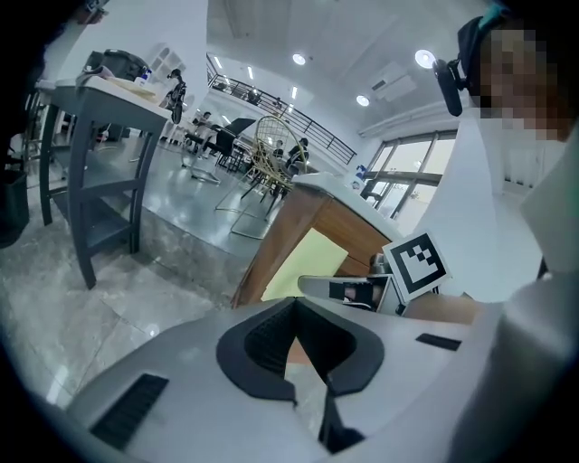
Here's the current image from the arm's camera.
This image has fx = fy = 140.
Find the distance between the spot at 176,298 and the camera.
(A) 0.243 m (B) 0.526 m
(B) 0.526 m
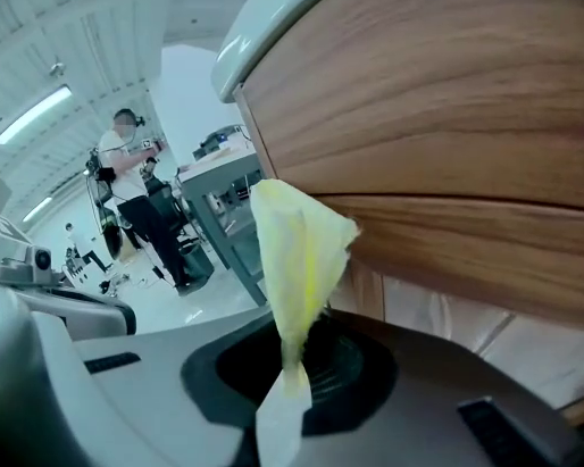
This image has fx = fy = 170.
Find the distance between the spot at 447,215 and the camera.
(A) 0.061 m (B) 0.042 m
(B) 0.042 m
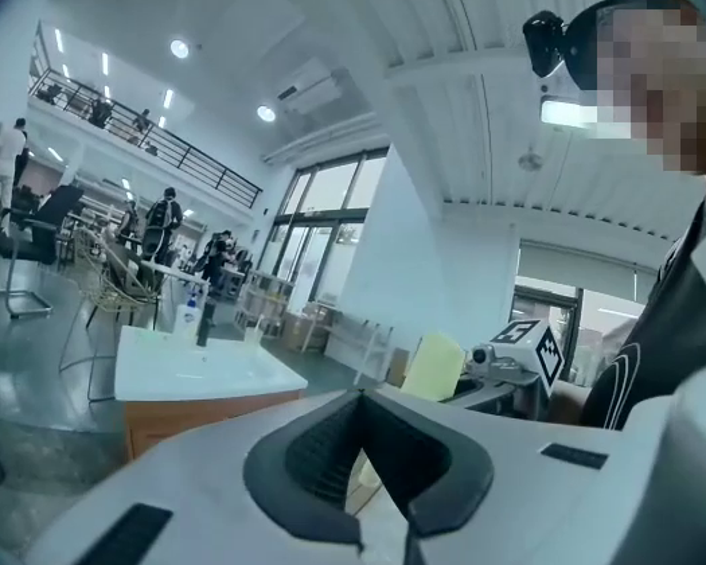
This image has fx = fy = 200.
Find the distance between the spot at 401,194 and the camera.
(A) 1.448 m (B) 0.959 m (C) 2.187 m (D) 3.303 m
(D) 3.303 m
